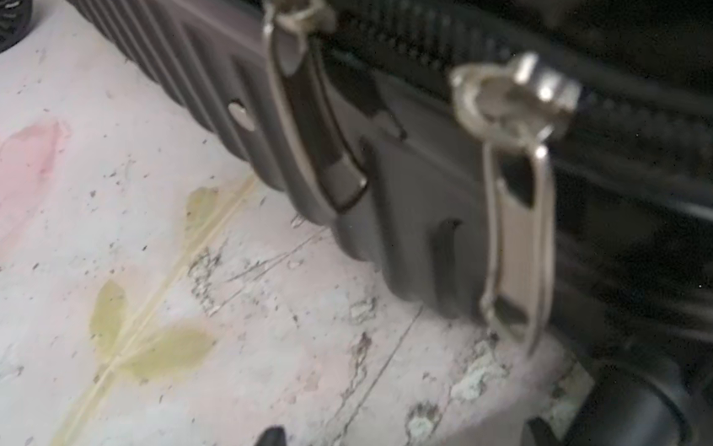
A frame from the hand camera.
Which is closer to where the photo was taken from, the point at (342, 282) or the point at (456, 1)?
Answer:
the point at (456, 1)
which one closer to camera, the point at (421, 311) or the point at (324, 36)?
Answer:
the point at (324, 36)
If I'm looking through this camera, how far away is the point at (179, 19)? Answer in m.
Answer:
around 0.145 m
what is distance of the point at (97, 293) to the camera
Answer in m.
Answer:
around 0.206 m
